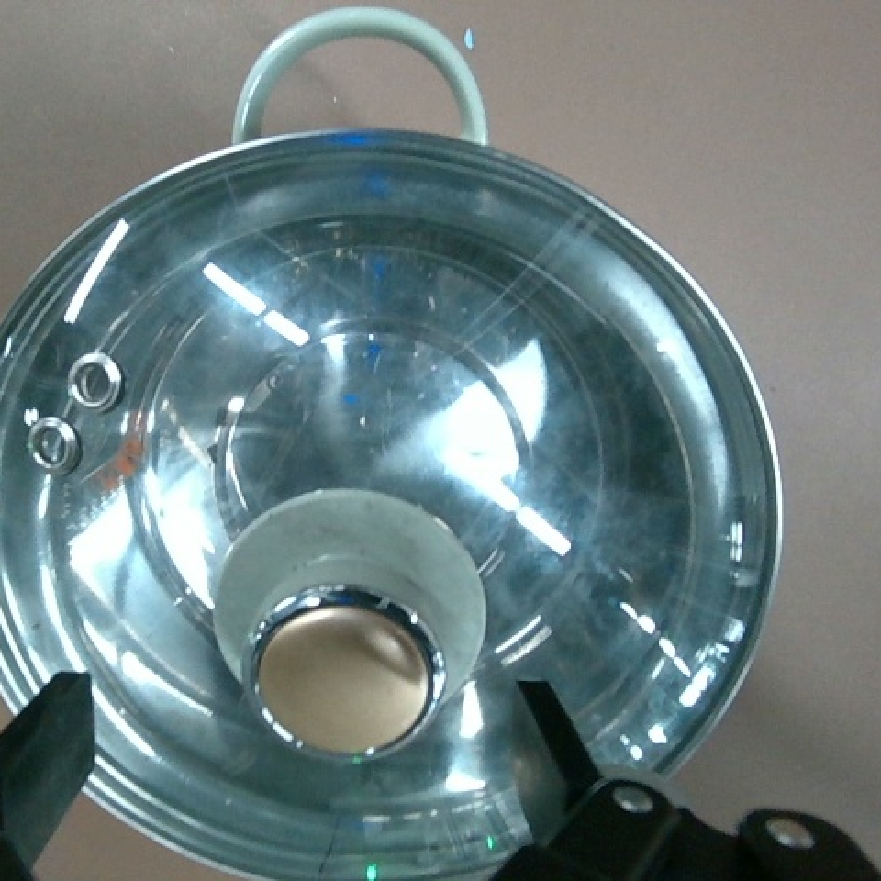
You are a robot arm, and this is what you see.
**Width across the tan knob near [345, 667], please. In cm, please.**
About 3.8 cm.

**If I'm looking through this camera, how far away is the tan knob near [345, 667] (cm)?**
Close to 15.1 cm.

